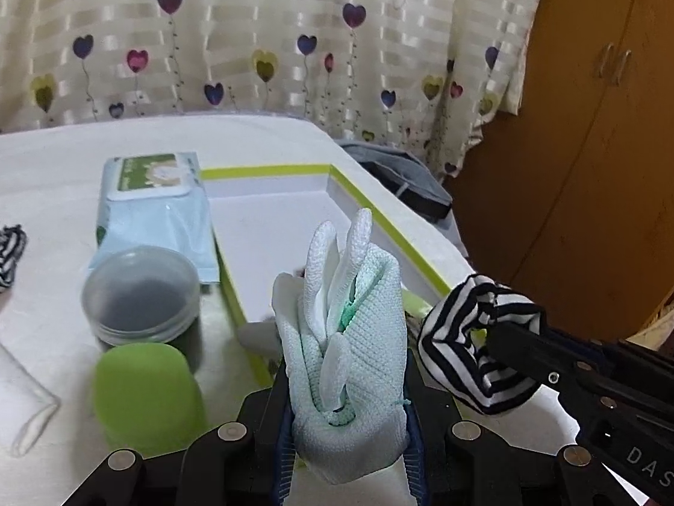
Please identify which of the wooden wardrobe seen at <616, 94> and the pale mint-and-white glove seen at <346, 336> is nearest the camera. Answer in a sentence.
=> In this photo, of the wooden wardrobe seen at <616, 94> and the pale mint-and-white glove seen at <346, 336>, the one closer to the camera is the pale mint-and-white glove.
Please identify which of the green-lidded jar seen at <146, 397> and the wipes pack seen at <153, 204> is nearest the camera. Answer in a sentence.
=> In this photo, of the green-lidded jar seen at <146, 397> and the wipes pack seen at <153, 204>, the one closer to the camera is the green-lidded jar.
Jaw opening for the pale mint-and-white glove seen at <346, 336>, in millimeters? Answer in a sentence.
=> Edge to edge, the pale mint-and-white glove seen at <346, 336> spans 34 millimeters.
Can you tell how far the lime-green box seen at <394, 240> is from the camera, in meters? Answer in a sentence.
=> The distance between the lens and the lime-green box seen at <394, 240> is 0.326 meters.
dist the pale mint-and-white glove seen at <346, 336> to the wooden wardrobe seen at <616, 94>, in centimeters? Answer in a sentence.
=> Going straight from the pale mint-and-white glove seen at <346, 336> to the wooden wardrobe seen at <616, 94> covers 94.7 centimeters.
